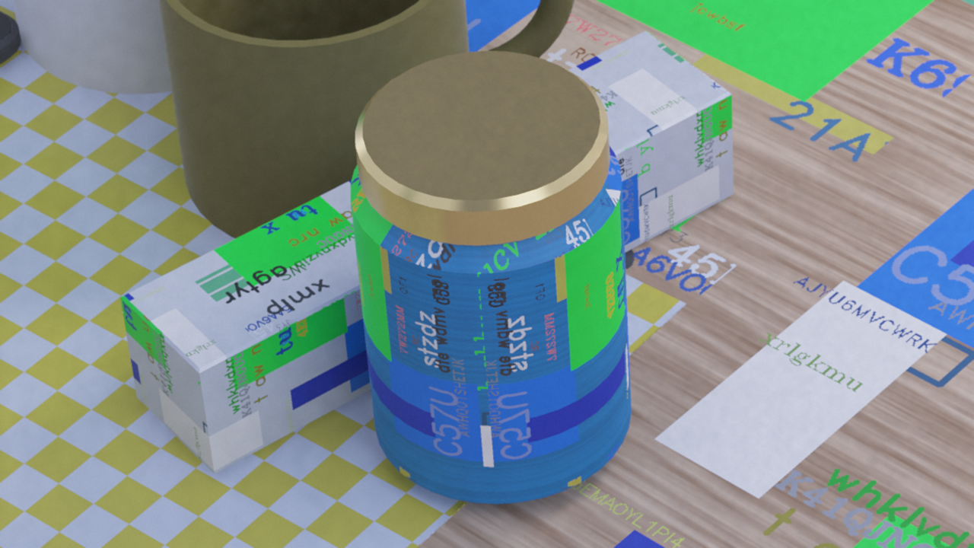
Input: Quick one: depth of the jar seen at (x=492, y=276), in millimetres?
Output: 885 millimetres
Input: In this picture, how far from the camera is the surface at (x=656, y=152), in millimetres?
Output: 1005 millimetres
Input: How far into the scene is the surface at (x=551, y=415), counting from the camera, in millimetres?
Output: 921 millimetres
Input: How far off is the surface at (x=650, y=88) from whoever took this picture, in millimetres?
Output: 1015 millimetres
Input: The surface at (x=520, y=51) is how far from the camera, in millimetres?
Output: 1057 millimetres
